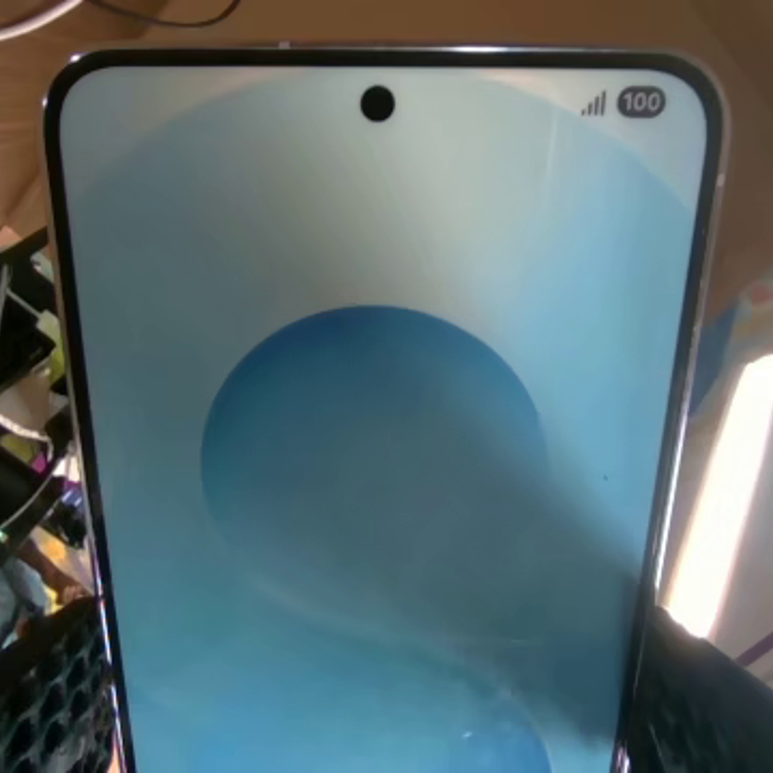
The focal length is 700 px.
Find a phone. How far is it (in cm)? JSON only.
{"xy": [381, 235], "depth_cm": 7.6}
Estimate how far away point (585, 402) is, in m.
0.08
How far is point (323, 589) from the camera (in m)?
0.09
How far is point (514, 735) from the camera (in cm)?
9.5
